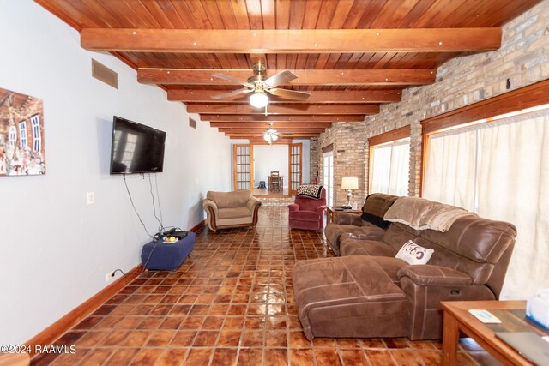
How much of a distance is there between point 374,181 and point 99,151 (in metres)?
4.91

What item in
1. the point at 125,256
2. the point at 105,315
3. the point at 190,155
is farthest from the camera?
the point at 190,155

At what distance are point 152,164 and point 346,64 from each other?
2.82m

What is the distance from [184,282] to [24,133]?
2130mm

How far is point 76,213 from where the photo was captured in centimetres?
222

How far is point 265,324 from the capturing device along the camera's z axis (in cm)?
217

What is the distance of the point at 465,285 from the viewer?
1.89m

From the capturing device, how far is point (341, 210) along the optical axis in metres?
4.52

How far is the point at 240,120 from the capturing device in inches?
225

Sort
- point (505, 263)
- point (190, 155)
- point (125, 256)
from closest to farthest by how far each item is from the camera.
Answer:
1. point (505, 263)
2. point (125, 256)
3. point (190, 155)

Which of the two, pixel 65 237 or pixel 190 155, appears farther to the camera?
pixel 190 155

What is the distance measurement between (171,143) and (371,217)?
357cm

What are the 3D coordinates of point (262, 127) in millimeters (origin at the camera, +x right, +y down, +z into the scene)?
(-332, -1601, 6965)

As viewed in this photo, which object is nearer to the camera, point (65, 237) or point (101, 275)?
point (65, 237)

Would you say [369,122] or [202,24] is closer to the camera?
[202,24]

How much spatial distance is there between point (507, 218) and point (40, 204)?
13.0ft

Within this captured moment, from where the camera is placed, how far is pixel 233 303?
2506 mm

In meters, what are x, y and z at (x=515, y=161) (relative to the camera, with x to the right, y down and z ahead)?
(2.12, -0.19, 2.13)

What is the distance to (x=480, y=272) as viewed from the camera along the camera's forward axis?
6.24ft

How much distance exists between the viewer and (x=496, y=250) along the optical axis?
1.89 metres

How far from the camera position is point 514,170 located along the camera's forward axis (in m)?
2.15

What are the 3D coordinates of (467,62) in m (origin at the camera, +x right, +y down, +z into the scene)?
(2.09, -1.31, 2.62)

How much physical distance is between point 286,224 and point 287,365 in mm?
4195
